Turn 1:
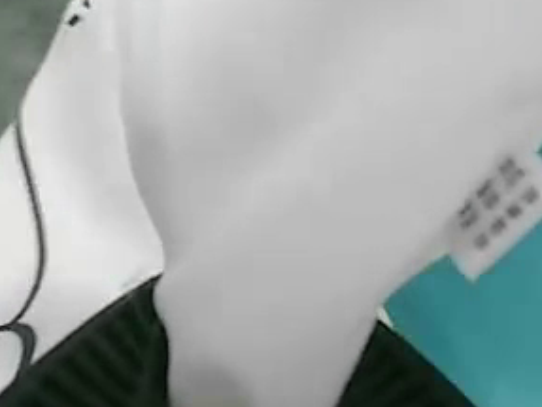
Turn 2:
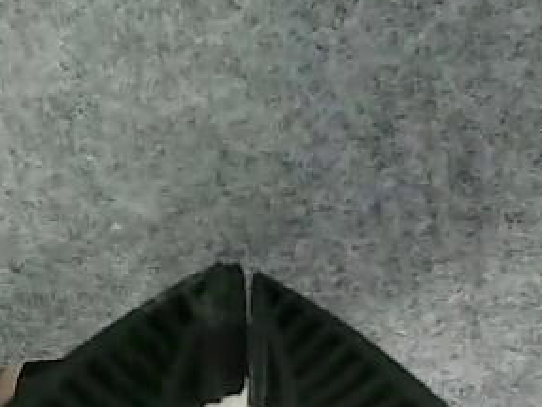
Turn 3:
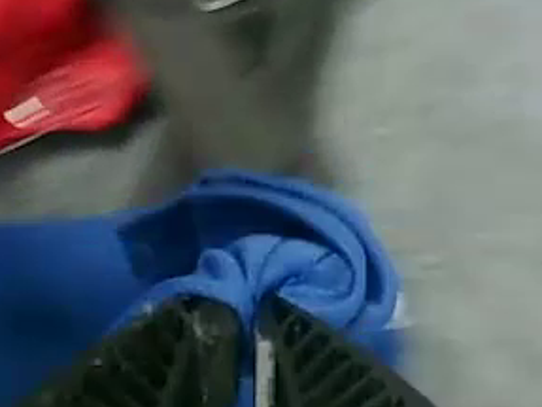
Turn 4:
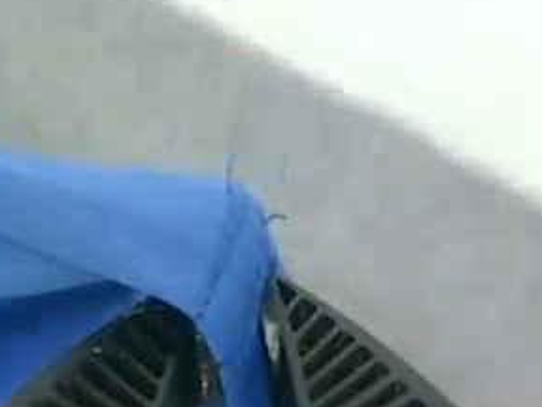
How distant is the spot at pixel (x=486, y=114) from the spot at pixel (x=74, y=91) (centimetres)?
26.1
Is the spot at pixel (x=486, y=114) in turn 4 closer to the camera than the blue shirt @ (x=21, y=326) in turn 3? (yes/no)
no
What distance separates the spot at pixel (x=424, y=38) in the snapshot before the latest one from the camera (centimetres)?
37.3
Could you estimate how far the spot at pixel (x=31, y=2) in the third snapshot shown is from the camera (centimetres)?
27.7
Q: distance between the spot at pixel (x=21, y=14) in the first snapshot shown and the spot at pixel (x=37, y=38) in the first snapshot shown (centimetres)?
0.7
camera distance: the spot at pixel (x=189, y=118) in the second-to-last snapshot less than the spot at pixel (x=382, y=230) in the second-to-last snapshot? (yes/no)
yes
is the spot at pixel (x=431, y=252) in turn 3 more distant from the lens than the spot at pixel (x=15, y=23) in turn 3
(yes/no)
yes
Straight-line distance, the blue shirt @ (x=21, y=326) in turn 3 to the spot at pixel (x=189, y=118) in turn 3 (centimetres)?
8.9
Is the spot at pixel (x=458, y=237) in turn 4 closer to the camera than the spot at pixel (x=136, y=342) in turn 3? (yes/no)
no
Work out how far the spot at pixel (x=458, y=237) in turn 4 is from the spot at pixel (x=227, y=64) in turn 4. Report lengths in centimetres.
18.1
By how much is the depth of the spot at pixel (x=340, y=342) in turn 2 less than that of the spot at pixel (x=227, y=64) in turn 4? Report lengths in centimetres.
41.7
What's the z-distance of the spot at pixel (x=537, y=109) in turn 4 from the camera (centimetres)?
53.7
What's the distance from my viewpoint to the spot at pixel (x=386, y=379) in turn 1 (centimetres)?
10.6
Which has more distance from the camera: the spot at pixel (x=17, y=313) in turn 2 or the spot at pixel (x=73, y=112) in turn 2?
spot at pixel (x=17, y=313) in turn 2
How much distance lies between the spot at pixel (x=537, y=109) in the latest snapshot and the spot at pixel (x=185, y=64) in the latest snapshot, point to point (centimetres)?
22.5
